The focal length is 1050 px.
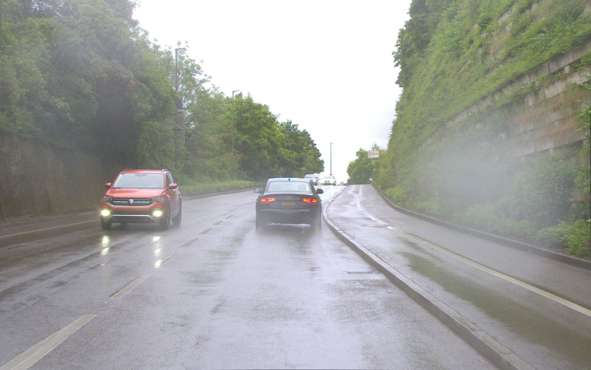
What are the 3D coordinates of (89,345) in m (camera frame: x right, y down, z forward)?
(-1.84, 1.46, 9.47)

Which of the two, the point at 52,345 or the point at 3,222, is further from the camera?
the point at 3,222

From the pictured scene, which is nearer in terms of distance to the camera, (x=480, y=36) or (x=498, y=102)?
(x=498, y=102)

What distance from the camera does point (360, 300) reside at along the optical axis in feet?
43.1

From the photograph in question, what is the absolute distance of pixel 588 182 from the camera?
1600 centimetres

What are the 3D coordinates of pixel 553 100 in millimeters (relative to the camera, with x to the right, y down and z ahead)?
(5856, -1815, 23744)

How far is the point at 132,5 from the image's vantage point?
124 feet

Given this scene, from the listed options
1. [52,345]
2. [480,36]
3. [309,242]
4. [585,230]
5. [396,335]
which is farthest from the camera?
[480,36]

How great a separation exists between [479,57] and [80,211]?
1640 cm

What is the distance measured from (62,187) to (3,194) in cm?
508

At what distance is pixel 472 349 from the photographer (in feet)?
31.0

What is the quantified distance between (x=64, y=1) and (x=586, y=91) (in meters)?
22.0

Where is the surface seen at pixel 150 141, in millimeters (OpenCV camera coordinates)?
(-6216, -1728, 45794)

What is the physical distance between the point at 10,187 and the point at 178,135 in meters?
24.7

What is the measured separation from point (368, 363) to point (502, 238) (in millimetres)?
12349

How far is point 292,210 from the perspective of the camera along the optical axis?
27.0 meters

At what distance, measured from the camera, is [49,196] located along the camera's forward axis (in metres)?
32.1

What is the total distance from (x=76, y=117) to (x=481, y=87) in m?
13.3

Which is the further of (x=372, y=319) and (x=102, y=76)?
(x=102, y=76)

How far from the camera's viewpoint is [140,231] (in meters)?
27.1

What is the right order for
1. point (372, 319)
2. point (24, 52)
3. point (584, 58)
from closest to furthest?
point (372, 319) → point (584, 58) → point (24, 52)

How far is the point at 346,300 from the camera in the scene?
13.0 m

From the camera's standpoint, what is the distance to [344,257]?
64.8 ft
